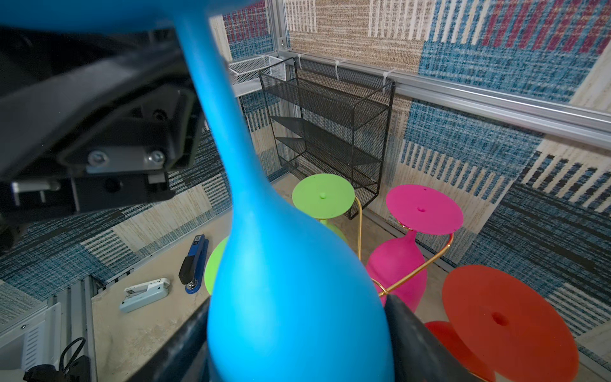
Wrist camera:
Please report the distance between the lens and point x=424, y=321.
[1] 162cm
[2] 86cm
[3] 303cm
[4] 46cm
4
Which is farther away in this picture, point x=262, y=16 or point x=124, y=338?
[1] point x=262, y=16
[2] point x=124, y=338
1
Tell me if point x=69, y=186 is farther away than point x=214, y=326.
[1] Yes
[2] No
1
